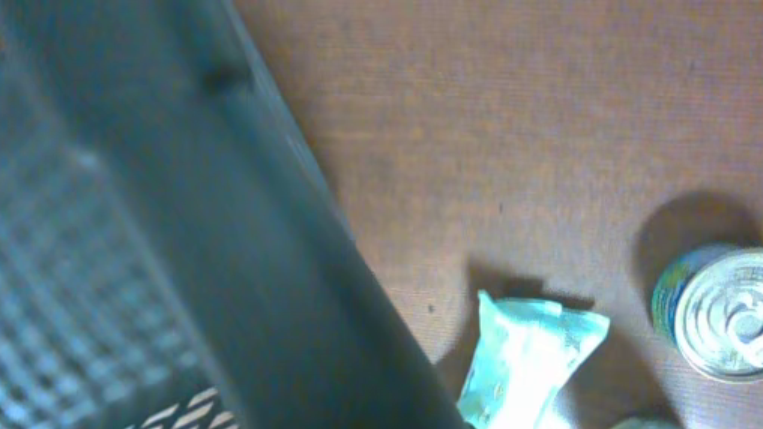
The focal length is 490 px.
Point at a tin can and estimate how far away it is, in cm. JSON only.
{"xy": [736, 297], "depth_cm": 26.9}
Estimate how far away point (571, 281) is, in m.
0.31
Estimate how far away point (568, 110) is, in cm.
29.1
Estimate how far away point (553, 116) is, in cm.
29.3
